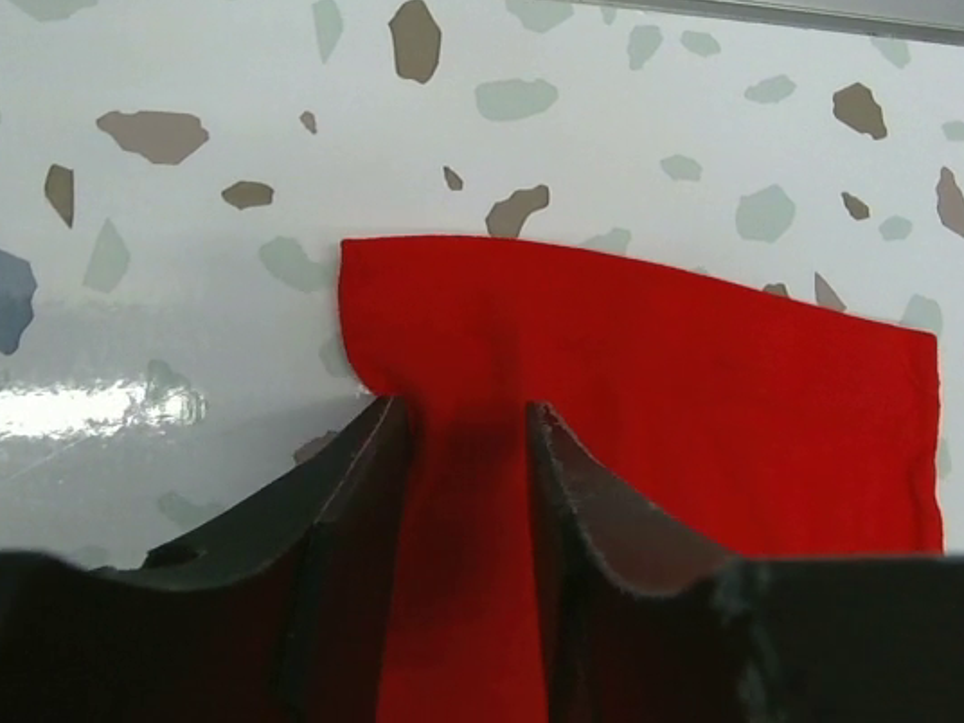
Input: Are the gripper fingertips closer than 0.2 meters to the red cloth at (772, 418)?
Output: Yes.
